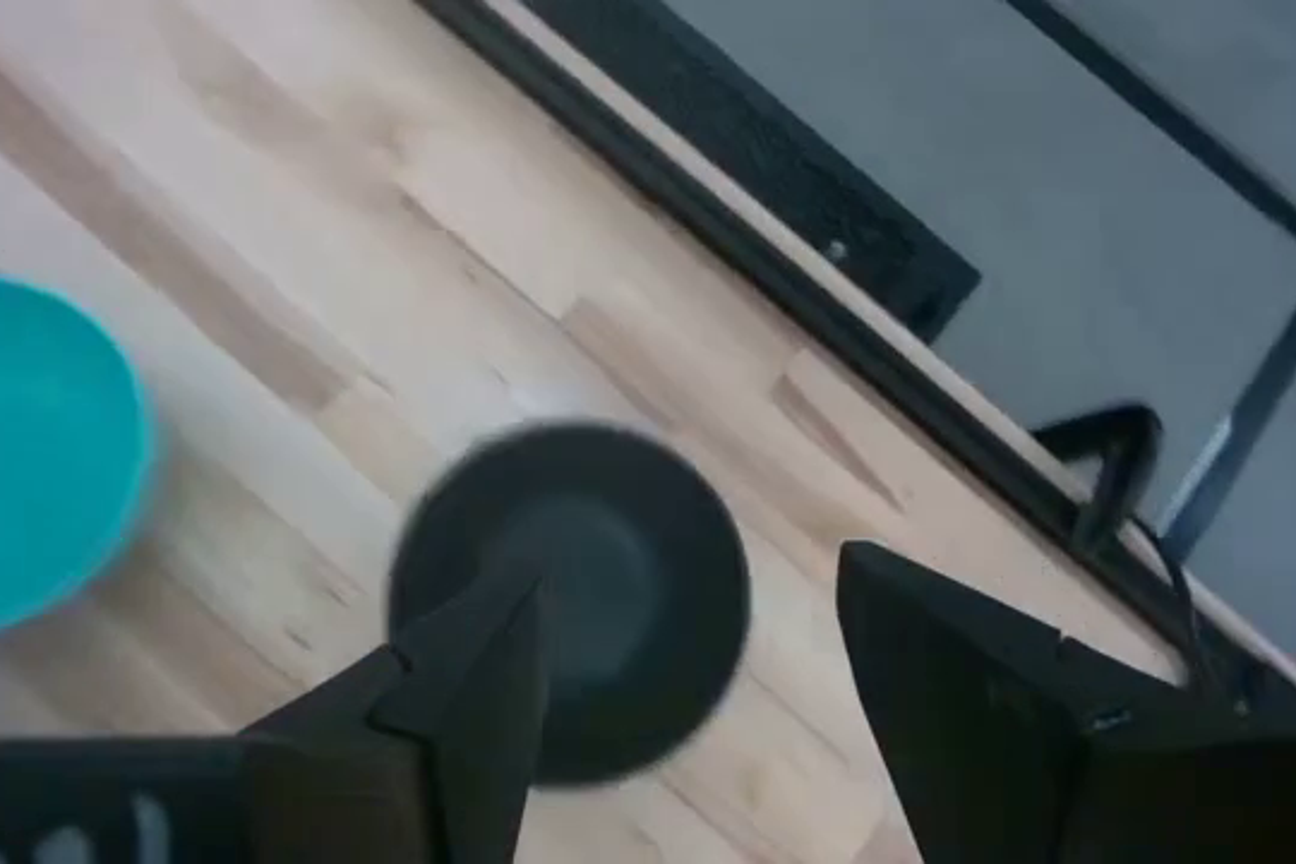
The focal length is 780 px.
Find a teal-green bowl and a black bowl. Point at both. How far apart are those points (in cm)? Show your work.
Teal-green bowl: pixel (3, 428), depth ≈ 37.0 cm
Black bowl: pixel (574, 502), depth ≈ 37.1 cm
Gap across the image ≈ 27.7 cm
Depth gap = 37.1 − 37.0 = 0.1 cm
Total distance = √(gap across the image² + depth gap²) = √(27.7² + 0.1²) = 27.7 cm
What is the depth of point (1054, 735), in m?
0.060
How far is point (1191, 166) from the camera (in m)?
1.651
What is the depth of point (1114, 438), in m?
0.452
